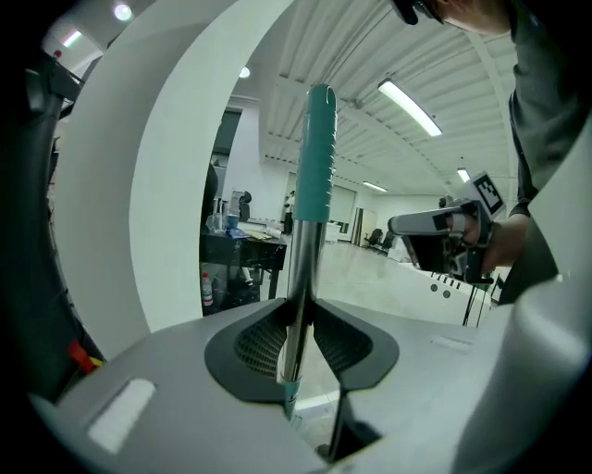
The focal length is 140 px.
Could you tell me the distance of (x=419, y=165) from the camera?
256.5cm

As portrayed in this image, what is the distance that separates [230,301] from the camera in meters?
0.877

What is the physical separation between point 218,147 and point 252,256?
618.2cm

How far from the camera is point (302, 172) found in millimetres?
106

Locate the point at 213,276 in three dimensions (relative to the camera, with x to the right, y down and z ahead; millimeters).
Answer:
(-763, 391, 1100)

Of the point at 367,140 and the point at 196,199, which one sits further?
the point at 367,140

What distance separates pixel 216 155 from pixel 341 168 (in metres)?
4.936

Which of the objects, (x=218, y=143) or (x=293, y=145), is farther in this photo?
(x=218, y=143)

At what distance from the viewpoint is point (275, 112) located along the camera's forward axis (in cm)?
226.0

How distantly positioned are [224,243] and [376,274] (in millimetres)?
3287

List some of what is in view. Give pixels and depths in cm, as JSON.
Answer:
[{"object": "white column", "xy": [175, 186], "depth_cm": 15.8}, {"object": "upright mop pole", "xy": [313, 186], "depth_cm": 10.5}]

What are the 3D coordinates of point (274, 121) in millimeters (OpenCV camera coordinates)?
(-546, -2480, 2609)

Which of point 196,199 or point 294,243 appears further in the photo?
point 196,199

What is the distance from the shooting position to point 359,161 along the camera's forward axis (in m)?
3.671

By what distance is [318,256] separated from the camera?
0.107 meters

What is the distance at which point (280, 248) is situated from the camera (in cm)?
72.1

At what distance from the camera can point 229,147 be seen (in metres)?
4.819

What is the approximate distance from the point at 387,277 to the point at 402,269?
1.021m
